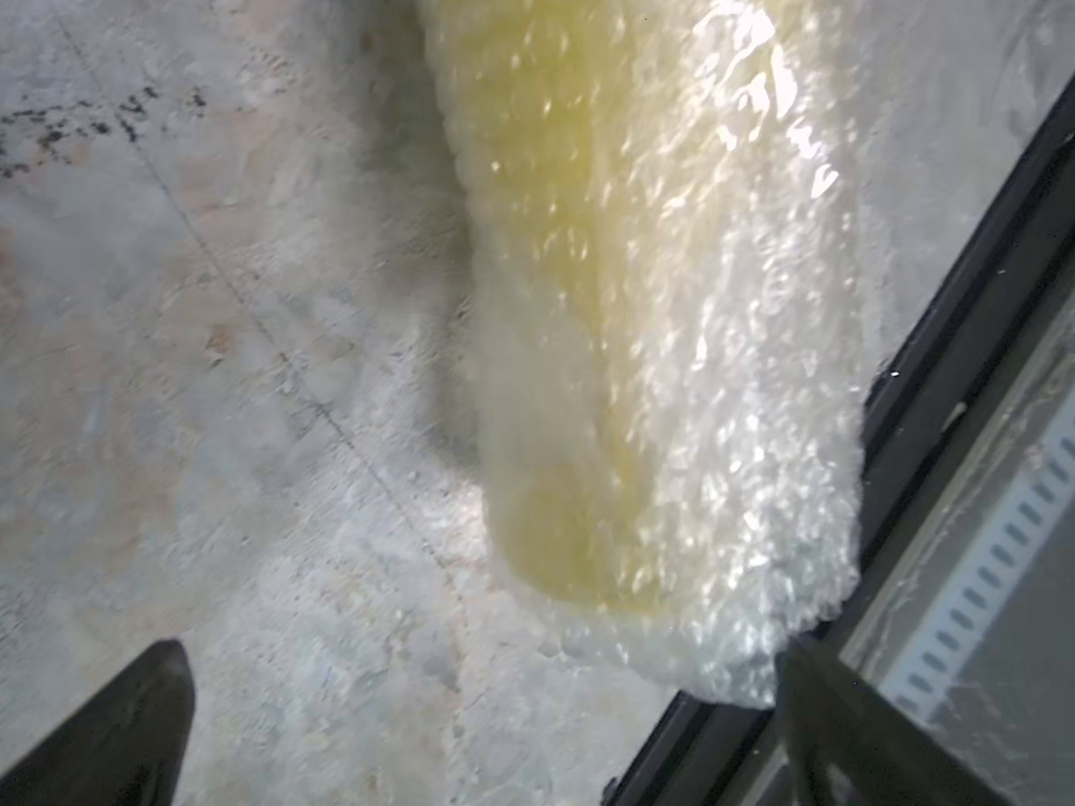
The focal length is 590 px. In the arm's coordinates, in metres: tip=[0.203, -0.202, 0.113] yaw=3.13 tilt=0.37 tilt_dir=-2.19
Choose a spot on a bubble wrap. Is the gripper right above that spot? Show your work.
Bubble wrap: at (775, 428)
Where the gripper would land: (414, 429)
Offset right in the picture ≈ 0.072 m
Offset up in the picture ≈ 0.023 m
Picture right, in the arm's axes = (cos(yaw), sin(yaw)) = (cos(3.13), sin(3.13)) = (-1.000, 0.012)
Picture up, in the arm's axes = (-sin(yaw), cos(yaw)) = (-0.012, -1.000)
Move = offset right · picture right + offset up · picture up = 0.072 · (-1.000, 0.012) + 0.023 · (-0.012, -1.000) = (-0.072, -0.022) m
Goal = tip + move = (0.203, -0.202) + (-0.072, -0.022) = (0.131, -0.224) m
Distance to move = √((-0.072)² + (-0.022)²) = 0.075 m
Lined up (within 0.02 m)? 0.075 ≥ 0.02, so no
